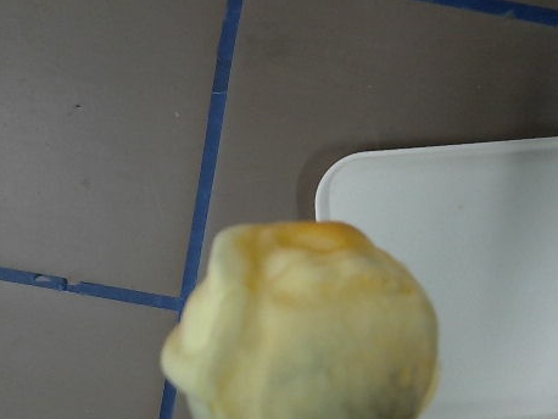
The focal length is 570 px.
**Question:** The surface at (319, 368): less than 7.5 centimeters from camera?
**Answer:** no

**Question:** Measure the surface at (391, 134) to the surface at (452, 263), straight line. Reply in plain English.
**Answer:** I'd say 10.2 centimeters.

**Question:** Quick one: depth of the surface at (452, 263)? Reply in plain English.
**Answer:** Looks like 40.7 centimeters.

